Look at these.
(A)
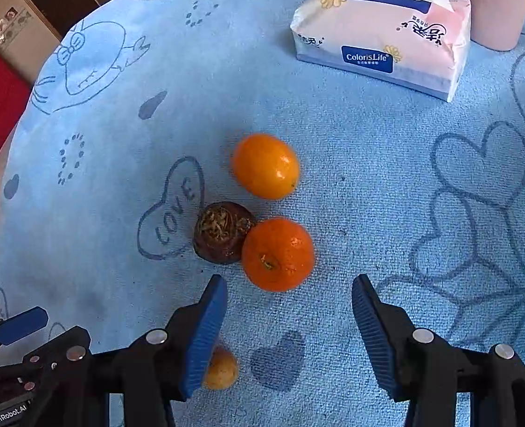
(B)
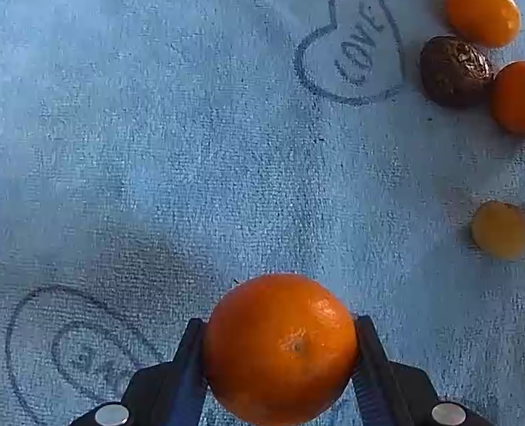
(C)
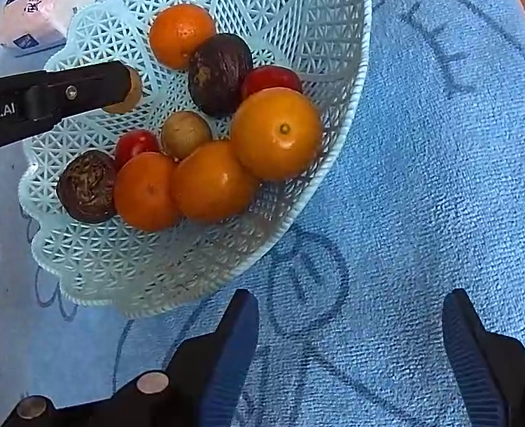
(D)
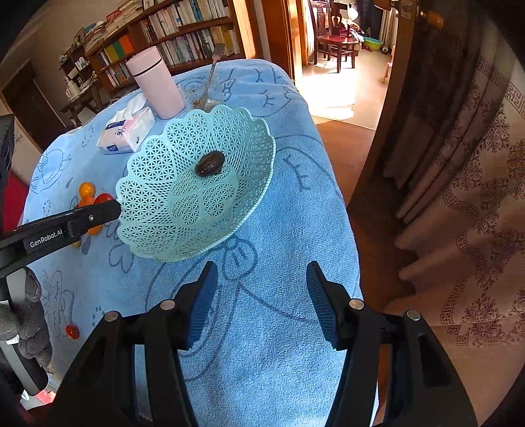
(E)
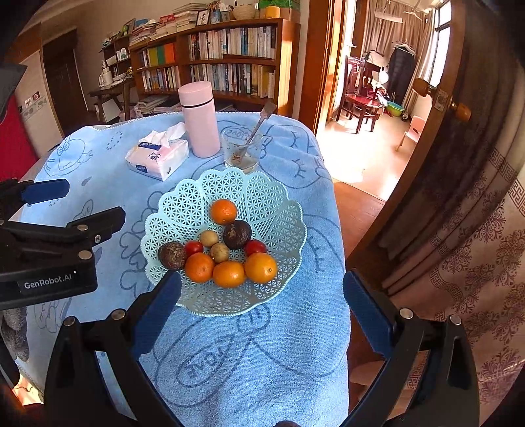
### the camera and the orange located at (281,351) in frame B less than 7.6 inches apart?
yes

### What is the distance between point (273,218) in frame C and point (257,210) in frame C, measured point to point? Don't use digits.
one inch

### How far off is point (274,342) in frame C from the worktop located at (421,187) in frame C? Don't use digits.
four inches

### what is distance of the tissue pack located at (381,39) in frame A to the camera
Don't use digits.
six inches

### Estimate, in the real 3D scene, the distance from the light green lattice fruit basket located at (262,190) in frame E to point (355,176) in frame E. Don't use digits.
sixty-two inches

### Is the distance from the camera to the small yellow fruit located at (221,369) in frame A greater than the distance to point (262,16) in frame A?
no

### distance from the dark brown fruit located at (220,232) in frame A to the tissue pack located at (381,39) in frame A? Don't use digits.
six inches

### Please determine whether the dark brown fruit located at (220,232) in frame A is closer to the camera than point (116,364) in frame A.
no

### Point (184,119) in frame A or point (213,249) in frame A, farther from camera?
point (184,119) in frame A

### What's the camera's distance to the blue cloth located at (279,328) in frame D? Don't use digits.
seven inches

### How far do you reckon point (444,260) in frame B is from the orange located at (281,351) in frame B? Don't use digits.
five inches

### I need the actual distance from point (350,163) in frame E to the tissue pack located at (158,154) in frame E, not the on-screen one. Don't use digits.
sixty-nine inches

